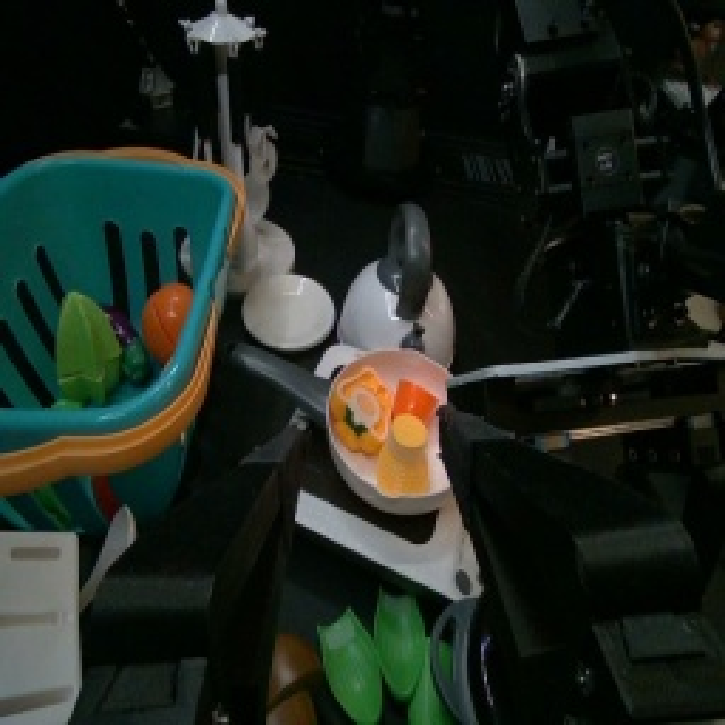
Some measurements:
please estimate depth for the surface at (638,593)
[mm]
71 mm
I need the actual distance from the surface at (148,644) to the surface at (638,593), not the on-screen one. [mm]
78 mm
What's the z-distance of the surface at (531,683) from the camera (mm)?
99 mm
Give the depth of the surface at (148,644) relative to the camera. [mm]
68 mm
